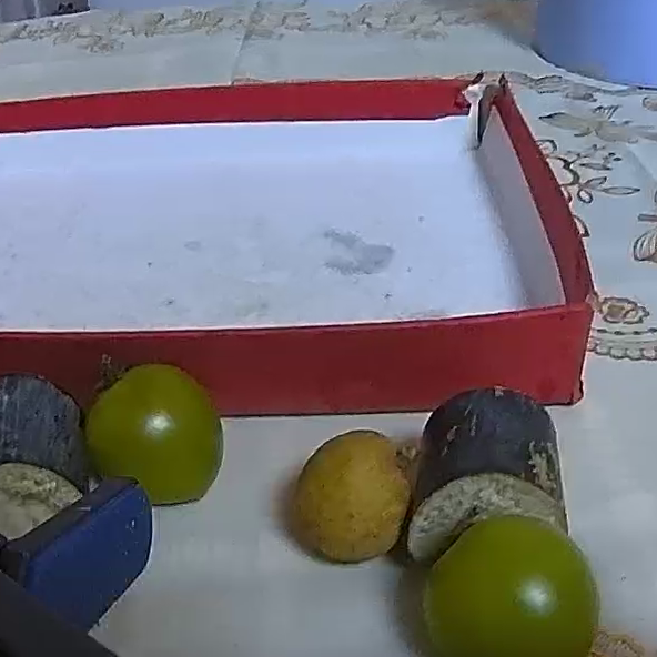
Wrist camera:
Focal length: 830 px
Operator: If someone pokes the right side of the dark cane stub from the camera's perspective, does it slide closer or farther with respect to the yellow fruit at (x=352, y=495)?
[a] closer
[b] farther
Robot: b
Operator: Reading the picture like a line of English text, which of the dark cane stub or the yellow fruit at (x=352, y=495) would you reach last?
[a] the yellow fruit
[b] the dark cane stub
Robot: a
